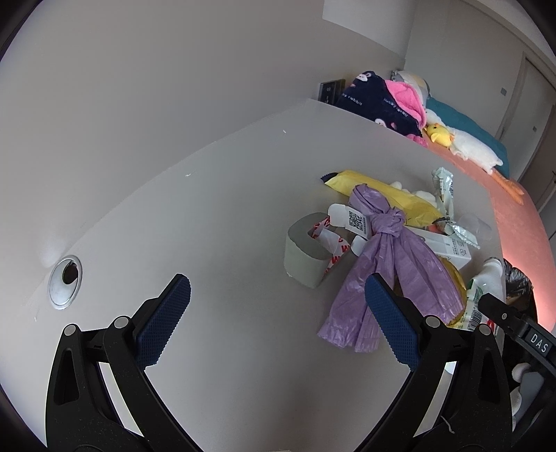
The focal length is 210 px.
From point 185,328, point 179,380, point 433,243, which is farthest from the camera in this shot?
point 433,243

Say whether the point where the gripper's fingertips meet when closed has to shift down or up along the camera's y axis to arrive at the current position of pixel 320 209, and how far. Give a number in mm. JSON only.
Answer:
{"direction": "up", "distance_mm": 47}

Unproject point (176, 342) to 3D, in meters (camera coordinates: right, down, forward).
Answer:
(-0.078, 0.091, 0.129)

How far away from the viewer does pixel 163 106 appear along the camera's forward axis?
19.6 centimetres

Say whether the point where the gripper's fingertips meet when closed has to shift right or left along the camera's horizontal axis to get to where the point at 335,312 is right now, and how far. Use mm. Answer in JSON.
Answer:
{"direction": "right", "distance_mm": 41}

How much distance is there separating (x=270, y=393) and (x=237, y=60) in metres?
0.38

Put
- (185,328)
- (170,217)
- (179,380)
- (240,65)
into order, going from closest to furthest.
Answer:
(179,380)
(185,328)
(170,217)
(240,65)

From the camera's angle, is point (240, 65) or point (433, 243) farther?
point (240, 65)

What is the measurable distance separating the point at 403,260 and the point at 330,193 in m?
0.12

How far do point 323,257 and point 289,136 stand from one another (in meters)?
0.26

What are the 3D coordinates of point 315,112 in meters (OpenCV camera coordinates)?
(0.076, -0.228, 0.406)

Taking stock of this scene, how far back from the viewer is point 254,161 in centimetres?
27.4

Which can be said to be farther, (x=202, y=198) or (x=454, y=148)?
(x=454, y=148)

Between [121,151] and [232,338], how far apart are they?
0.720ft

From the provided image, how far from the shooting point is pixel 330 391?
115 millimetres

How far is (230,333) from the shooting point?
0.461ft

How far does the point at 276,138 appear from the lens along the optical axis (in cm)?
31.9

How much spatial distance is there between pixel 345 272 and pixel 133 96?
276 mm

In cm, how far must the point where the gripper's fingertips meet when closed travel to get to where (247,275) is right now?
5.1

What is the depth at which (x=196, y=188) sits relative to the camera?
0.768 ft

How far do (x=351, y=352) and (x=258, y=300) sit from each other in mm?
84

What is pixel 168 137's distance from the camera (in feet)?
0.75

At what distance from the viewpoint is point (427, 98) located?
134.7 cm

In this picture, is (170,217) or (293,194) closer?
(170,217)

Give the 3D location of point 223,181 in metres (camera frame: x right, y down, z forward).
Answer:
(-0.066, -0.047, 0.245)

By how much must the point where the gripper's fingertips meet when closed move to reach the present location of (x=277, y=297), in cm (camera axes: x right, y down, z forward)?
(-0.2, 2.6, 3.2)

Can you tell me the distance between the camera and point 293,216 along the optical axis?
219 millimetres
